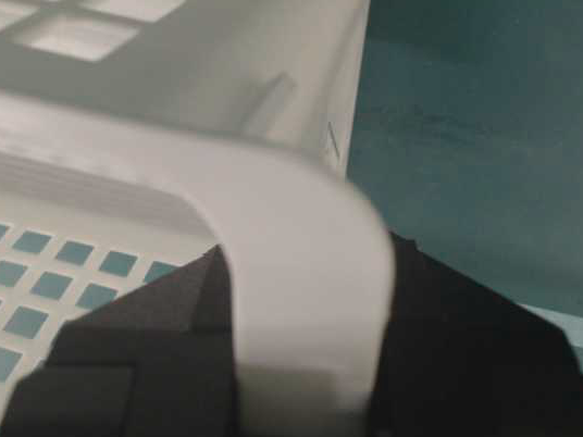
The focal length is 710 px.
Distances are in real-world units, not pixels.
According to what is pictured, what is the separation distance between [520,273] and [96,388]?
0.172 meters

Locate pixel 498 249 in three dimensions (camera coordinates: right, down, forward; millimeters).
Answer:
(66, 10, 225)

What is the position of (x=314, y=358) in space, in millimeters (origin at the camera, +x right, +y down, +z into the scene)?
(3, 18, 91)

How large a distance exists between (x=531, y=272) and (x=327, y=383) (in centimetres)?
15.2

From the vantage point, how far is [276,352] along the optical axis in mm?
91

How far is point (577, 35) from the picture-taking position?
186 millimetres

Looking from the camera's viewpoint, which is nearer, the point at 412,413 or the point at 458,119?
the point at 412,413

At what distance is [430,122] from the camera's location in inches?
8.26

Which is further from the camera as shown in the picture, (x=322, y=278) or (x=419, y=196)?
(x=419, y=196)

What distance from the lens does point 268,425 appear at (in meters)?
0.094

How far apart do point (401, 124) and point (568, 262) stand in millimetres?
68

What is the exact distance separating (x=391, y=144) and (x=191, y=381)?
0.144m

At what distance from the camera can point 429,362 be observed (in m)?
0.093

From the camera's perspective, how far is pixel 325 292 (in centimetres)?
8.7

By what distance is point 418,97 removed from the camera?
8.14 inches

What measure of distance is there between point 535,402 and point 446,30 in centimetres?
13.2

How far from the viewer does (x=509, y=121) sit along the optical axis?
20.3cm

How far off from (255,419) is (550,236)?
0.151 m

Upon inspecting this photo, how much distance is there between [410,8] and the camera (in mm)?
194

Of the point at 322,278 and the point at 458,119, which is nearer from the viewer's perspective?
the point at 322,278

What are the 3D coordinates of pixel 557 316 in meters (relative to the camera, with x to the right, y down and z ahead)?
(0.087, 0.032, 0.232)
